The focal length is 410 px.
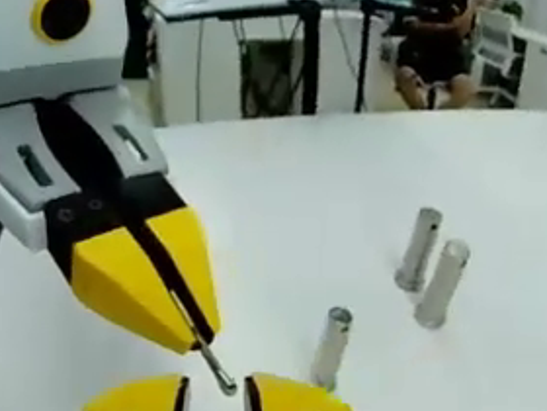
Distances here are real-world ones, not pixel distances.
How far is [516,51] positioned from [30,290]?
12.464 ft

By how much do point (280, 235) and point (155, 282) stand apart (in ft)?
0.817

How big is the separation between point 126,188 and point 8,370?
0.572 feet

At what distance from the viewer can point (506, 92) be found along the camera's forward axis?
10.434 feet

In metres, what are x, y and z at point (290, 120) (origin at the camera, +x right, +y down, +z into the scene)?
(0.027, -0.127, 0.616)

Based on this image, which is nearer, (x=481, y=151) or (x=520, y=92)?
(x=481, y=151)

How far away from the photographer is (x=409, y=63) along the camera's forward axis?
2274mm

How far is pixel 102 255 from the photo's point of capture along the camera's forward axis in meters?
0.119

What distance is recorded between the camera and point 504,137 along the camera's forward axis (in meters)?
0.625

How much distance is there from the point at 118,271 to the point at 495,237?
0.379 m

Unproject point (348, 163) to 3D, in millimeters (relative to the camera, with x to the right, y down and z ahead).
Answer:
(93, -50, 500)

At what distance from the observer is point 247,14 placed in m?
0.594

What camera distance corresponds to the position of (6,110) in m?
0.145

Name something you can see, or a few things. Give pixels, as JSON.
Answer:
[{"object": "thin silvery cotter pin", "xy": [215, 368]}]

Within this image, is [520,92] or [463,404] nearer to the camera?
[463,404]

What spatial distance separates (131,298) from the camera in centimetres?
11.7

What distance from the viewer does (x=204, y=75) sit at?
195.4cm
